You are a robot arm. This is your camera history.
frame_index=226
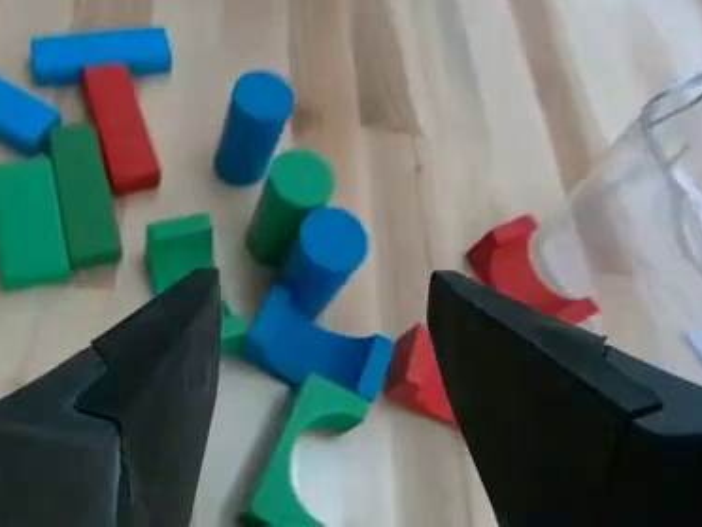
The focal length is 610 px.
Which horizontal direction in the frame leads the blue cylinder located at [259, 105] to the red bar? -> left
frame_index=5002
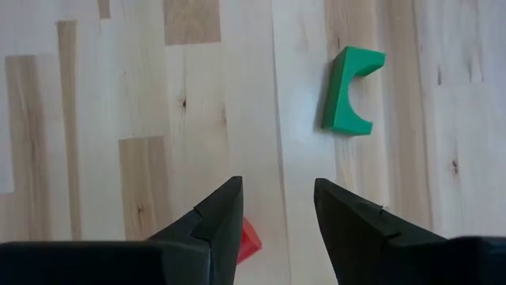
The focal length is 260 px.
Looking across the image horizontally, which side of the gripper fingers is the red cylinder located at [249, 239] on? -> left
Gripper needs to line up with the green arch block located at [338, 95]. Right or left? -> right
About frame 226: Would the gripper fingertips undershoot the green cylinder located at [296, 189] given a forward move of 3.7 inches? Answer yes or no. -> yes
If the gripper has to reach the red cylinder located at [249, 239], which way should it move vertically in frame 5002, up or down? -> down
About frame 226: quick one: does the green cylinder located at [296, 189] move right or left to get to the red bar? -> left
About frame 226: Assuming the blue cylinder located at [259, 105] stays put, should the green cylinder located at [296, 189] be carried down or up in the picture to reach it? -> up
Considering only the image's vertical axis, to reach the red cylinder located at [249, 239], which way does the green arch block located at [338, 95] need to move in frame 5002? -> down
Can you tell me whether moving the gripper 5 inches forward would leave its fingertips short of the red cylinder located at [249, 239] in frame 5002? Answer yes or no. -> no
